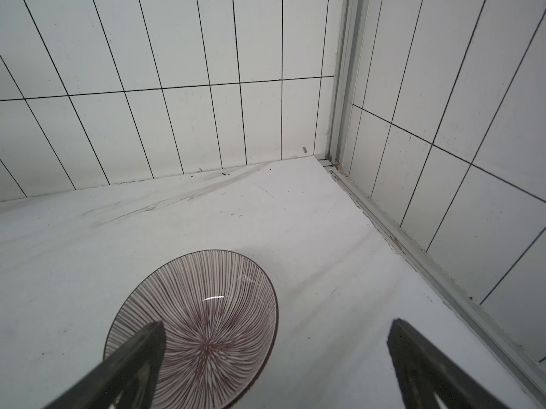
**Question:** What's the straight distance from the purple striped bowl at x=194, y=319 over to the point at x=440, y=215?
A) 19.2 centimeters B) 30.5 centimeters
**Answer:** B) 30.5 centimeters

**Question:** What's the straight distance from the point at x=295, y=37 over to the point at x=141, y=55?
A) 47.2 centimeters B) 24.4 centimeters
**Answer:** B) 24.4 centimeters

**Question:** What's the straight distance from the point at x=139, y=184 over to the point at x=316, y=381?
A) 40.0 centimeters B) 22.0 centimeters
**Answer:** A) 40.0 centimeters

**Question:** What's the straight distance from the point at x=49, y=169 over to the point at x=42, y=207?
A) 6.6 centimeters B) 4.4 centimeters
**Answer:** A) 6.6 centimeters

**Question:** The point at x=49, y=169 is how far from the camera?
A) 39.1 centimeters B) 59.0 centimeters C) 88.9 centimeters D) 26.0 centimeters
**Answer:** A) 39.1 centimeters

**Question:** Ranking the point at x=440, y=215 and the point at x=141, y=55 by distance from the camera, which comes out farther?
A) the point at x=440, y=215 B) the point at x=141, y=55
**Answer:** B) the point at x=141, y=55

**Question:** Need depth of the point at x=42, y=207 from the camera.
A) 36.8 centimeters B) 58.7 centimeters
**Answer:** A) 36.8 centimeters

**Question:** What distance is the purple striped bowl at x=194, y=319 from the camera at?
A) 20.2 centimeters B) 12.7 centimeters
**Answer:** A) 20.2 centimeters

